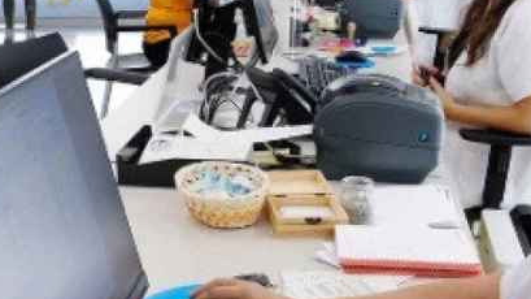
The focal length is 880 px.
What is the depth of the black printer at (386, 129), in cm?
202.0
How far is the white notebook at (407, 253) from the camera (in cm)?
161.2
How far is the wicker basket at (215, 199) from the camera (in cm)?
177.4
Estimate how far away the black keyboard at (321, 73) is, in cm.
306.4
